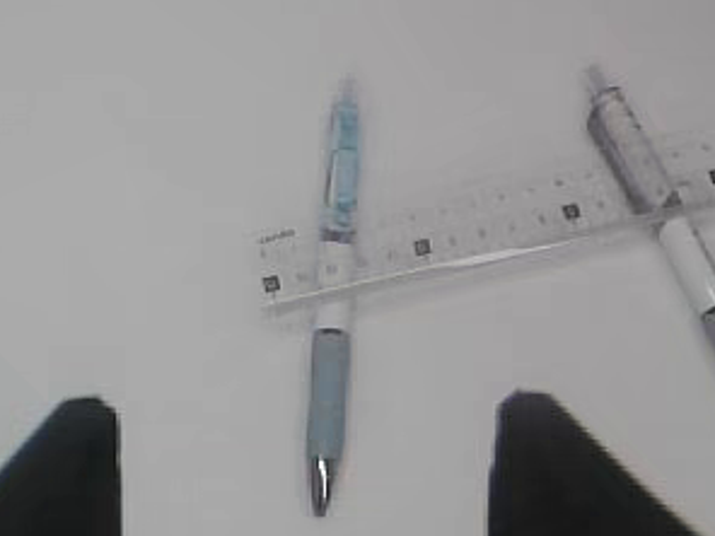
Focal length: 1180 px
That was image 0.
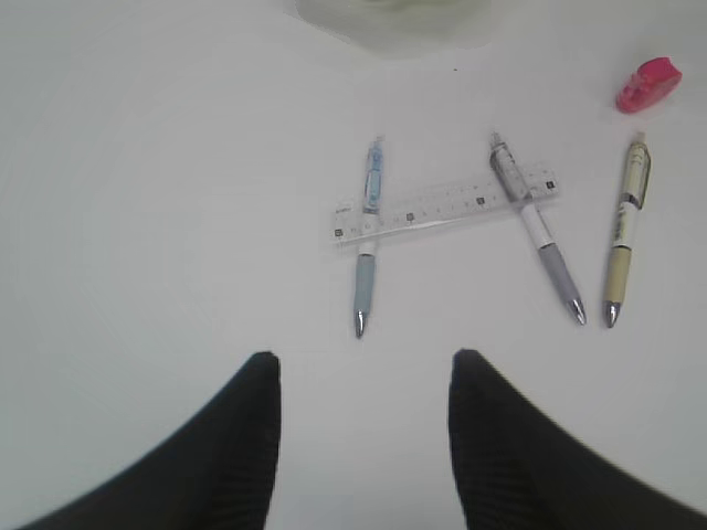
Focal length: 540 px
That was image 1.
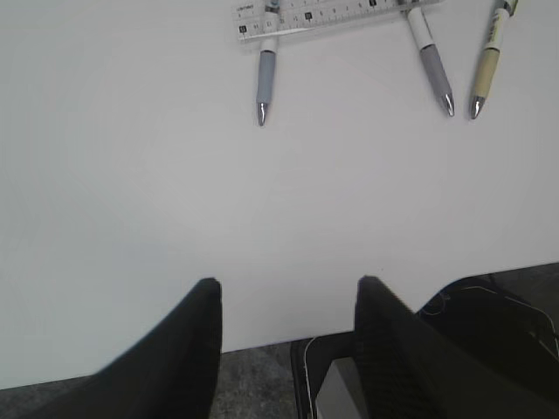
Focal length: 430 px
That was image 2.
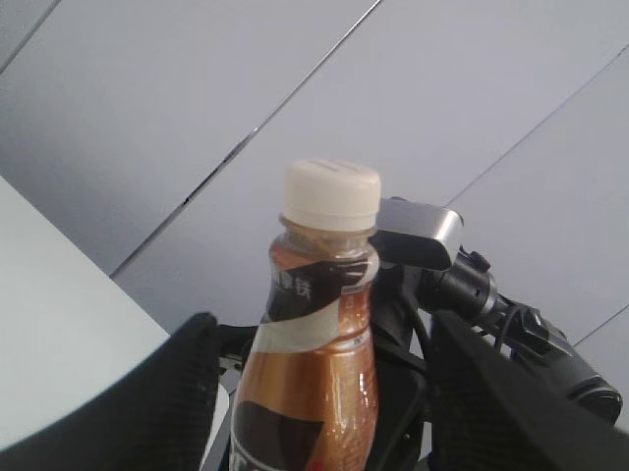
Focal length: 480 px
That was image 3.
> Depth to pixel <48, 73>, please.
About 89 cm from the camera.
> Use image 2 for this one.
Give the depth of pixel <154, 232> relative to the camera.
Approximately 31 cm.
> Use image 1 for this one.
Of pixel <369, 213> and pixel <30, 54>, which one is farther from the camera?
Pixel <30, 54> lies farther out.
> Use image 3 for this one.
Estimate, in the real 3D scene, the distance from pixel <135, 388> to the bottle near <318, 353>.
That's roughly 7 cm.
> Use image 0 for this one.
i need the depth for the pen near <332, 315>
38 cm from the camera.
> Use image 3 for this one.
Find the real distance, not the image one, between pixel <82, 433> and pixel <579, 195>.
About 104 cm.
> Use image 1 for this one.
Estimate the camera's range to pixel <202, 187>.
The depth is 40 cm.
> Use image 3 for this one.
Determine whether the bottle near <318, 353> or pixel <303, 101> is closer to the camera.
It looks like the bottle near <318, 353> is nearer.
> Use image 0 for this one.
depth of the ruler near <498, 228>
It's roughly 39 cm from the lens.
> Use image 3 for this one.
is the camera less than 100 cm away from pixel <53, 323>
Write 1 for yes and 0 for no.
1
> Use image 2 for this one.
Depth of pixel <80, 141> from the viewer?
Around 32 cm.
